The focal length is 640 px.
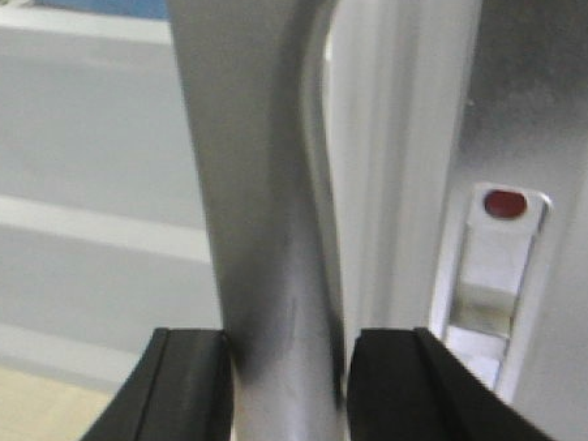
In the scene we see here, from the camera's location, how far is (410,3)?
0.173 metres

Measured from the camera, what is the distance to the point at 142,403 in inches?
3.35

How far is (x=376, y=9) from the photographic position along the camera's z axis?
17.5cm

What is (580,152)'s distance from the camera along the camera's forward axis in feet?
0.626

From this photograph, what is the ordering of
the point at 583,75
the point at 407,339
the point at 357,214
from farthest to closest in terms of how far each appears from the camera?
the point at 357,214 > the point at 583,75 > the point at 407,339

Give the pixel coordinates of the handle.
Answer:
(270, 171)

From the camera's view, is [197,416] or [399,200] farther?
[399,200]

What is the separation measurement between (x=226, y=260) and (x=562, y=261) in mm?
152

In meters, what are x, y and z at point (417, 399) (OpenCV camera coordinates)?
(0.016, 0.024, 0.086)

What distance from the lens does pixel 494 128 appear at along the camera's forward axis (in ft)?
0.635

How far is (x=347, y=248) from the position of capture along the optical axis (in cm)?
22.6

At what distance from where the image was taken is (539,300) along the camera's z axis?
22.5 centimetres

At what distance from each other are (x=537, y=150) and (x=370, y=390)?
0.130m

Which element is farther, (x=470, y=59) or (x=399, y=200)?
(x=399, y=200)

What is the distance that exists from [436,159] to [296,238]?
0.398ft

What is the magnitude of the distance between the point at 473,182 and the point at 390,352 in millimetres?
121

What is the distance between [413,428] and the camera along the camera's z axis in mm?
80

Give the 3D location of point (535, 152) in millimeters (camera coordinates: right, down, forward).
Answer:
(73, -21, 194)
